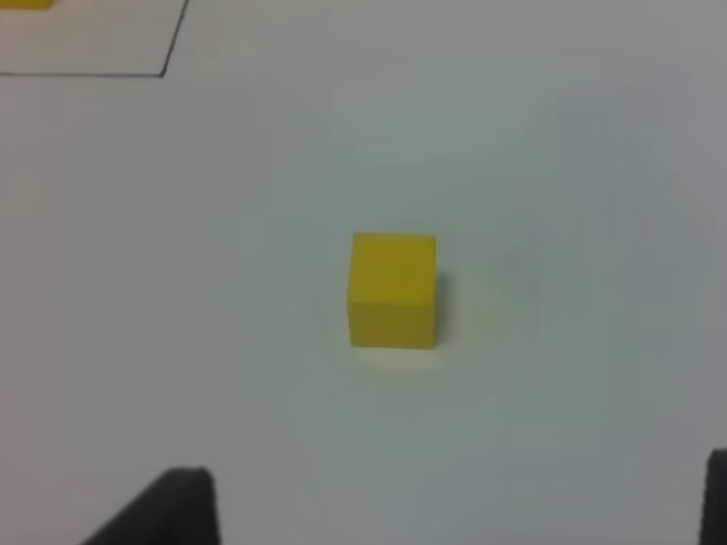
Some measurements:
Question: What lateral offset do the fingertips have to make up to be aligned with the yellow cube at column 391, row 289, in cm? Just the number. Count left as positive.
Answer: +1.0

Question: Determine the axial distance between the fingertips and the yellow cube at column 391, row 289. (Unit: cm) Just the number.
Answer: 25.3

